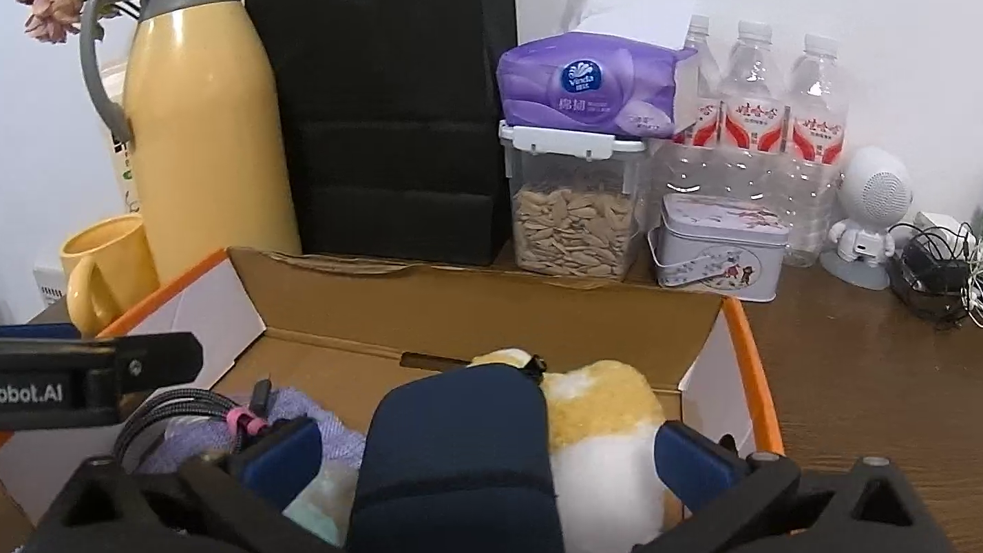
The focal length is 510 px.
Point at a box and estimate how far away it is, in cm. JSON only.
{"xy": [578, 185], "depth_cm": 38.0}
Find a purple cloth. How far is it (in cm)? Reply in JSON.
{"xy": [188, 441], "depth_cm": 23.2}
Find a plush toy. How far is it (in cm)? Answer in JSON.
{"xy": [605, 412], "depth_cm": 19.9}
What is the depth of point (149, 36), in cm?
28.5
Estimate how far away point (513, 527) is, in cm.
10.2
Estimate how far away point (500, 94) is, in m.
0.391
